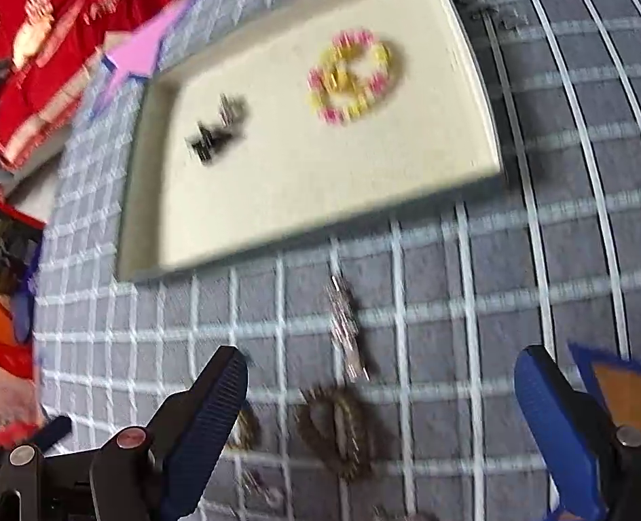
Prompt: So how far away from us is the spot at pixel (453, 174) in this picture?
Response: 22.7 cm

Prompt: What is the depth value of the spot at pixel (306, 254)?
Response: 26.4 cm

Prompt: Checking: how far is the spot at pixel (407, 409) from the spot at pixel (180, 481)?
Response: 16.0 cm

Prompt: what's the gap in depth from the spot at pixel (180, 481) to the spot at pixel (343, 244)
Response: 17.8 cm

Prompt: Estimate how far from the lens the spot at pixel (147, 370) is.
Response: 31.5 cm

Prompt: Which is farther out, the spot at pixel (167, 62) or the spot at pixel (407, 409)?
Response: the spot at pixel (167, 62)

